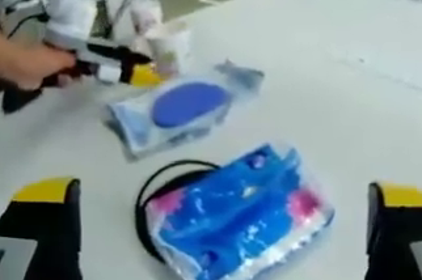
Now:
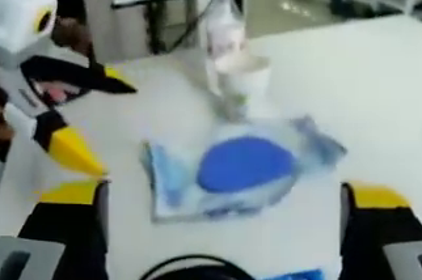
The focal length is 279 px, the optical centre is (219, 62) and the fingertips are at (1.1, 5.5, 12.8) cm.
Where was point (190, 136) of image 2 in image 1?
[138, 95]
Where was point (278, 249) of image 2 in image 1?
[233, 149]
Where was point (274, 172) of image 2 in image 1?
[212, 102]
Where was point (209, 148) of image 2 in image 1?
[156, 99]
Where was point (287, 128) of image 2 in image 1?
[213, 72]
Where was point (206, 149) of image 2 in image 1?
[154, 100]
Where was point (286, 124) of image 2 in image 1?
[212, 69]
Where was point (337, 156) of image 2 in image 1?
[258, 81]
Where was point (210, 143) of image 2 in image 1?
[156, 95]
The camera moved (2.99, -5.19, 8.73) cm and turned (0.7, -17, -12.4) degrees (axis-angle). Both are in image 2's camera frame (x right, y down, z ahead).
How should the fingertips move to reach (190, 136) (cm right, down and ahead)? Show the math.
Same point in image 1: (138, 95)
Lens distortion: small
Without the rotation = (138, 95) rotated by (-0.7, 17, 12.4) degrees = (217, 88)
Shift in y = 88 - 136 = -48 px
Pixels from centre = 88 - 62 = 26 px
Depth = (focal length · move down - pixels from centre · move ahead) / shift = (279 · (-5.19) - 26 · 8.73) / (-48) = (-1448.01 - 226.98) / (-48) = -1674.99 / (-48) = 34.9 cm
Right of the camera ≈ -3.8 cm
Down from the camera ≈ 9.7 cm
From the fingertips = (right, down, depth) - fingertips = (-3.8, 9.7, 34.9) - (1.1, 5.5, 12.8) = (-4.9, 4.2, 22.1) cm
Between the fingers? no
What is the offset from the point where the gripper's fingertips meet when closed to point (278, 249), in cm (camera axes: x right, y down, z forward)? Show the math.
Same point in image 1: (233, 149)
Lens distortion: too large to triangulate
Estimated depth ≈ 20.4 cm
Right of the camera ≈ 5.2 cm
Down from the camera ≈ 16.8 cm
From the fingertips = (right, down, depth) - fingertips = (5.2, 16.8, 20.4) - (1.1, 5.5, 12.8) = (4.1, 11.3, 7.6) cm
Between the fingers? no
